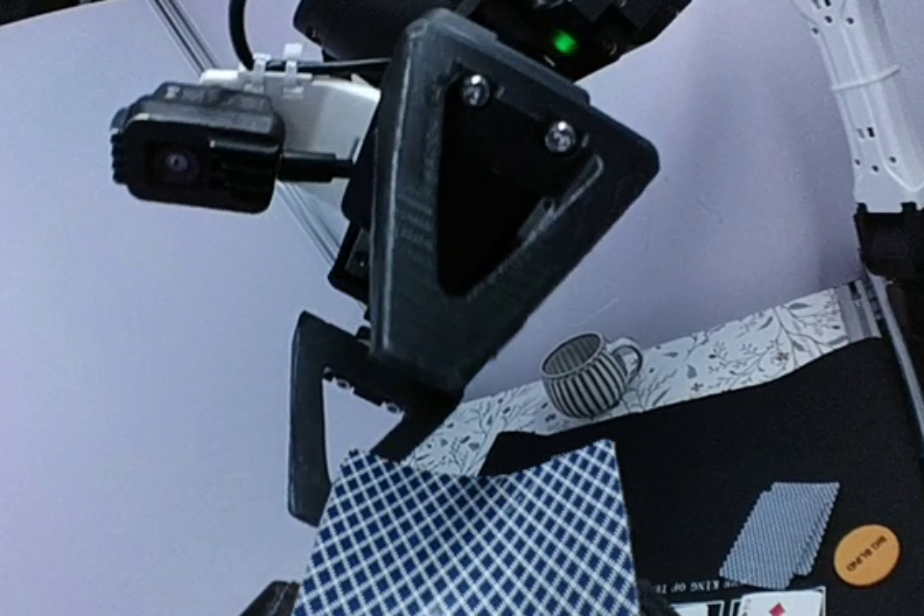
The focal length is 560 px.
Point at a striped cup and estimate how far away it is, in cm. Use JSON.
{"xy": [590, 374], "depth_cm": 63.3}
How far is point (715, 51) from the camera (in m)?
0.551
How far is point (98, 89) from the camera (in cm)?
68.5
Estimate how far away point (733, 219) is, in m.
0.647
